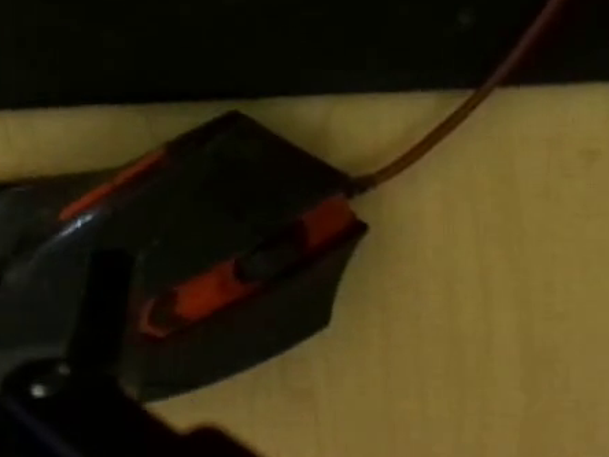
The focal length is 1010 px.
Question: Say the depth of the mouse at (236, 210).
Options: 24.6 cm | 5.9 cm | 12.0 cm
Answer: 24.6 cm

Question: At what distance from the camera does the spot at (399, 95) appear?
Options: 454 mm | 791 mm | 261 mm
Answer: 261 mm

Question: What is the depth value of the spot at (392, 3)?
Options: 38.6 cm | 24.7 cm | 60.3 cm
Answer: 24.7 cm

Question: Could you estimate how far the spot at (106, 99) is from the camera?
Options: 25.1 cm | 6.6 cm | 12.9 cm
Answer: 25.1 cm

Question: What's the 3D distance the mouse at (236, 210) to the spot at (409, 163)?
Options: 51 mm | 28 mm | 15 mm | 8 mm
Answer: 51 mm

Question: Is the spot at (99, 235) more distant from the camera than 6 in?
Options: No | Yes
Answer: Yes

